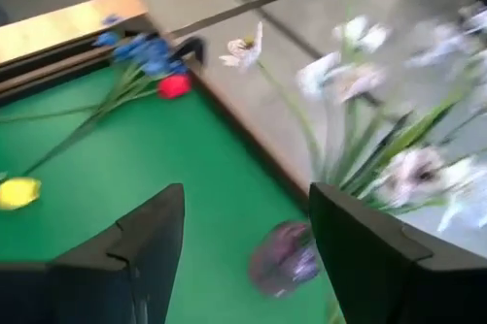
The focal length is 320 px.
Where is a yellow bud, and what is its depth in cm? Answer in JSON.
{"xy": [17, 192], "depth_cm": 39.2}
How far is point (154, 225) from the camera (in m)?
0.075
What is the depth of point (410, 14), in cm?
238.8
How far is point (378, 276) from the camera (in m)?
0.069
